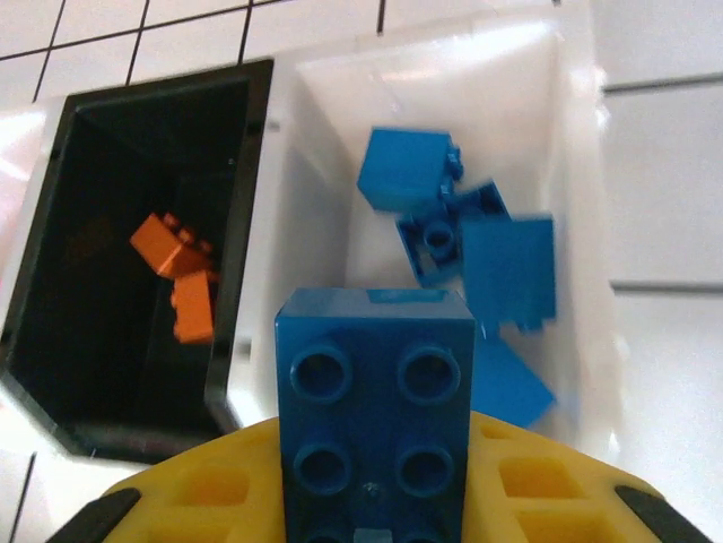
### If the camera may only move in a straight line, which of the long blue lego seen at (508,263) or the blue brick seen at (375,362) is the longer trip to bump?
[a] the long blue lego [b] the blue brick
[a]

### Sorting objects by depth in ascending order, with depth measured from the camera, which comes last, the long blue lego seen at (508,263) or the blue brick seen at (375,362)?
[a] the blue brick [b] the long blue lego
[b]

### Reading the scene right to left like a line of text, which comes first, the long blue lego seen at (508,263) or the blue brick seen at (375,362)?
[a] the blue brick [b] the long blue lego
[b]

